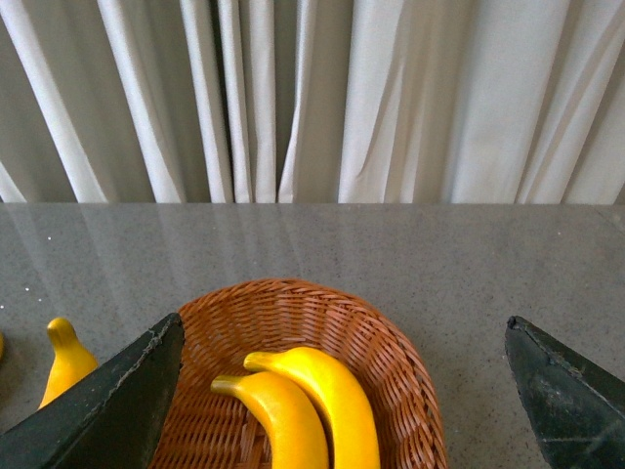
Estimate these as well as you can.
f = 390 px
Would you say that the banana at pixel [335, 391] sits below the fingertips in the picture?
Yes.

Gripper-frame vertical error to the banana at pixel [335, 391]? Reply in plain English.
In the tool frame, the vertical correction needed to align with the banana at pixel [335, 391] is 6.8 inches down.

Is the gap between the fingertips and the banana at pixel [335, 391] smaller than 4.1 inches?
No.

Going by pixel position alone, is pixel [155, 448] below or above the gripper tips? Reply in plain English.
Pixel [155, 448] appears below the gripper tips in the photo.

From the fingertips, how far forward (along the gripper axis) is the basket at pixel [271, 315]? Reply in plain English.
In the gripper's forward direction, the gap from the tips to the basket at pixel [271, 315] measures 8.4 inches.

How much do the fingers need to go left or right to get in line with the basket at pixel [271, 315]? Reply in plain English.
The side offset from the fingertips to the basket at pixel [271, 315] works out to 1.9 inches to the left.

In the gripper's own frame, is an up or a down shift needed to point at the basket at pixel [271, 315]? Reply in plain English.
In gripper coordinates, the vertical direction toward the basket at pixel [271, 315] is down.

